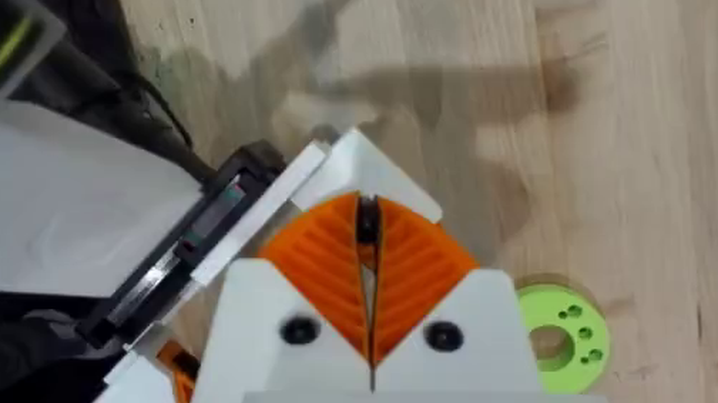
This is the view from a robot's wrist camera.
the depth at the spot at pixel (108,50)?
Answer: 37.8cm
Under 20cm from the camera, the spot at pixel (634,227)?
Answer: No
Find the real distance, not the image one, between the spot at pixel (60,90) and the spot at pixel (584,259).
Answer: 34.4cm
